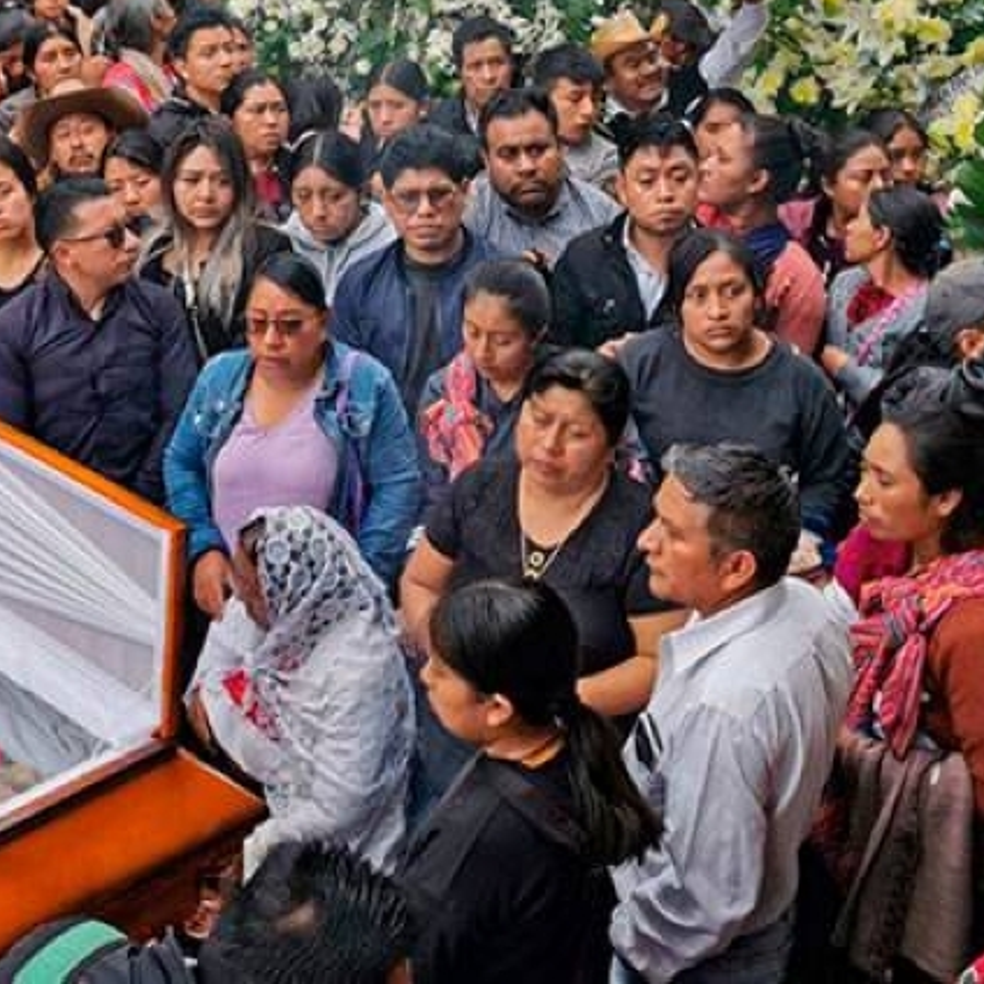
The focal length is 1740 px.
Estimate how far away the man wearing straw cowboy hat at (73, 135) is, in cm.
501.2
